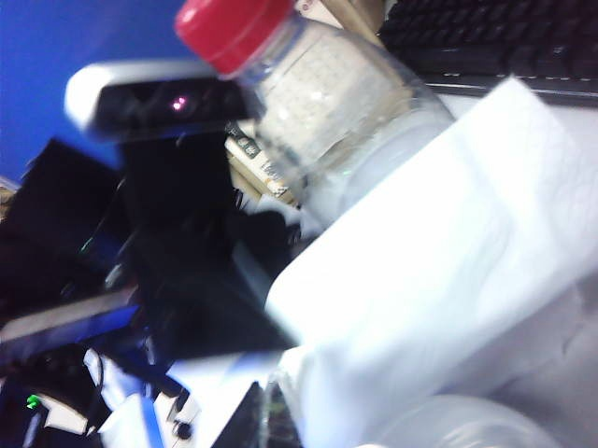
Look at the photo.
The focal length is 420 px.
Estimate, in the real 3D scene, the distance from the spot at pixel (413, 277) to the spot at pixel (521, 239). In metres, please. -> 0.03
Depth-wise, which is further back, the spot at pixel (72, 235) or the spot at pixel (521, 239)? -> spot at pixel (72, 235)
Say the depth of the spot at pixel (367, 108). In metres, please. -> 0.12
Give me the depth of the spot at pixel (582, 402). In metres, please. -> 0.20
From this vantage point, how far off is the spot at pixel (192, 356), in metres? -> 0.17
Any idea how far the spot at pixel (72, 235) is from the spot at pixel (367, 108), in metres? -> 0.19
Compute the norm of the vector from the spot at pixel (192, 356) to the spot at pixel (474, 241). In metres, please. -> 0.12
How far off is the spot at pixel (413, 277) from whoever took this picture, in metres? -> 0.12
